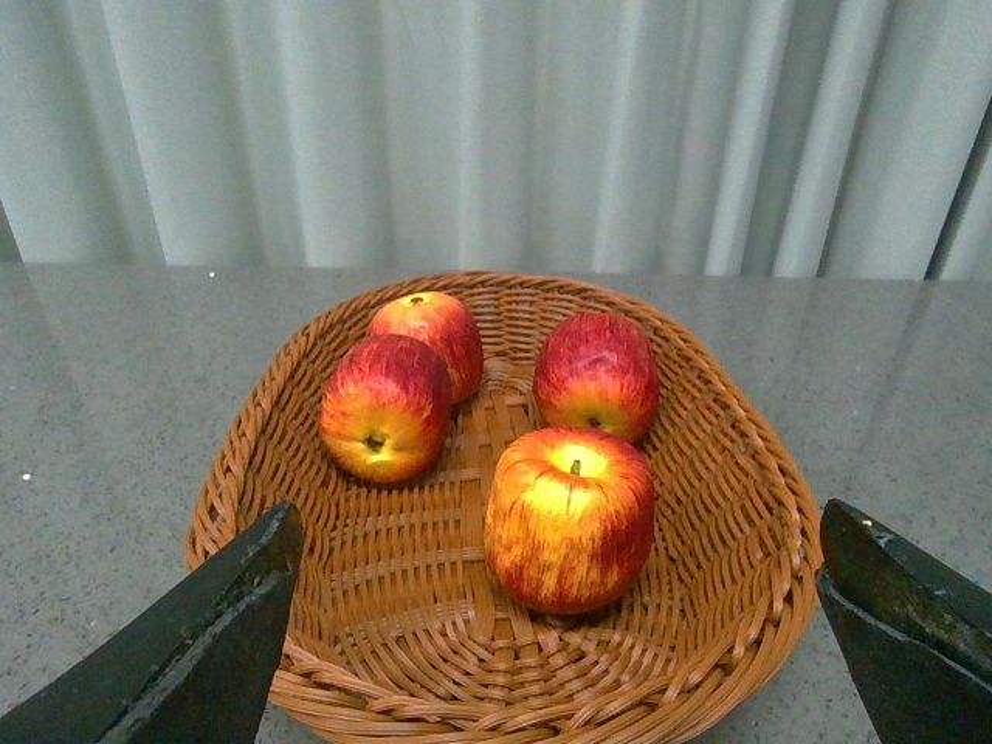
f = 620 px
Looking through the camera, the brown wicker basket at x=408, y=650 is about 240 mm away.
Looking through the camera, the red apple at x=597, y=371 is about 317 mm away.
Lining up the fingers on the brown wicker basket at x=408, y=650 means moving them 43 mm left and 141 mm down.
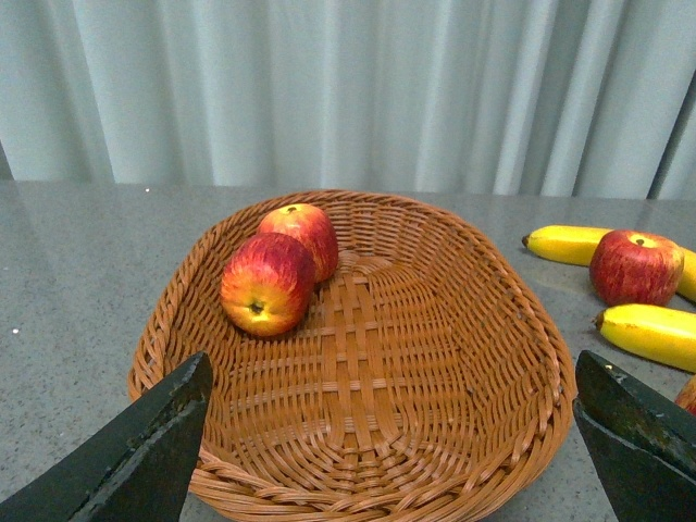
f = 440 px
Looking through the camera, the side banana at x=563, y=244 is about 456 mm away.
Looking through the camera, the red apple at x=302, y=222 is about 350 mm away.
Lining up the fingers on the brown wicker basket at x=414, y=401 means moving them 34 mm right and 142 mm down.
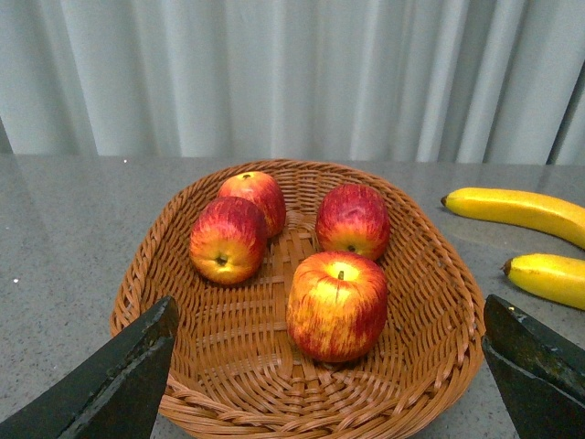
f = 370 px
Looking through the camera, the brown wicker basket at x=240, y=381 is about 241 mm away.
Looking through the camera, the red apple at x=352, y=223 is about 315 mm away.
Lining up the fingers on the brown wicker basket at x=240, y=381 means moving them 43 mm left and 141 mm down.
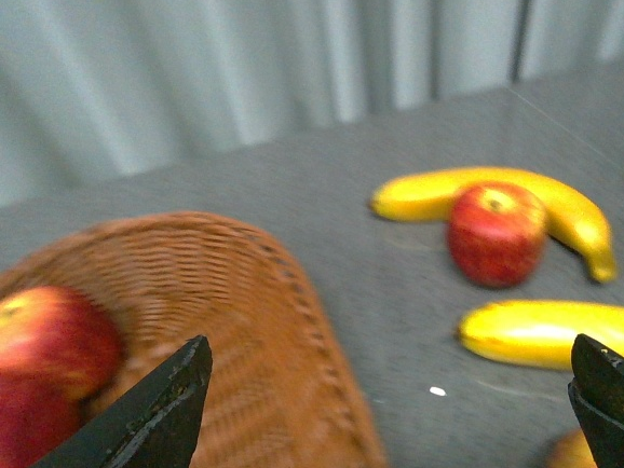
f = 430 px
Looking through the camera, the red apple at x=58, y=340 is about 241 mm away.
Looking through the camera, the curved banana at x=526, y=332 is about 257 mm away.
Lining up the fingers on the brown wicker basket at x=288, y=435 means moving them 40 mm left and 138 mm down.
